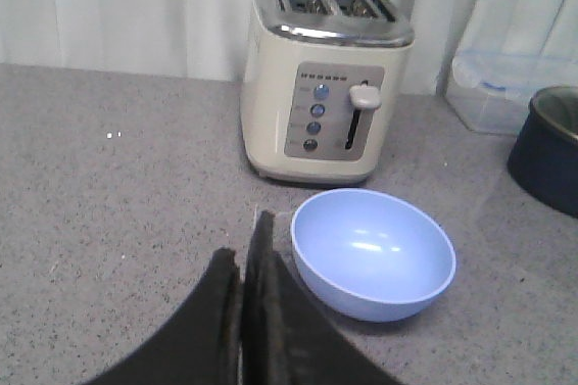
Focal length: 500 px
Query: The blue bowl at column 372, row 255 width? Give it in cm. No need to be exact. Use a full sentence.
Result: Edge to edge, the blue bowl at column 372, row 255 spans 13 centimeters.
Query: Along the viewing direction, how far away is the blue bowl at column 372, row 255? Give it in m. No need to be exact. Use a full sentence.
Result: From where the picture was taken, the blue bowl at column 372, row 255 is about 0.46 meters away.
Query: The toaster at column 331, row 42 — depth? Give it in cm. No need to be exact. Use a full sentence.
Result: From the viewpoint of this photo, the toaster at column 331, row 42 is 45 centimeters away.
